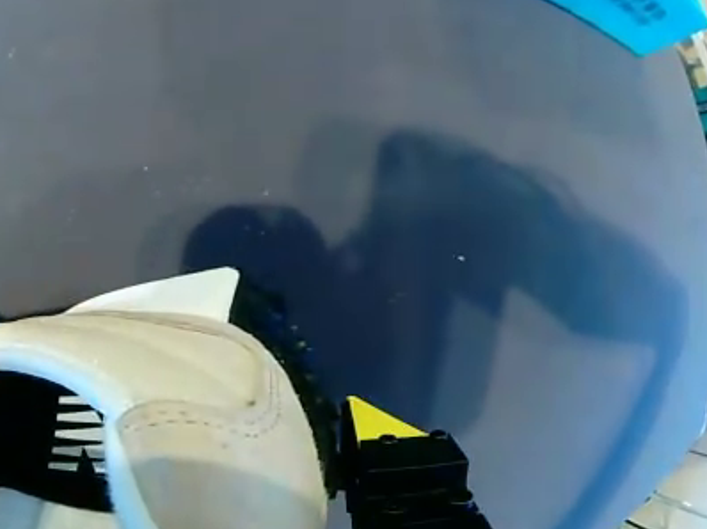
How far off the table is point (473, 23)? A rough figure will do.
Roughly 0 centimetres

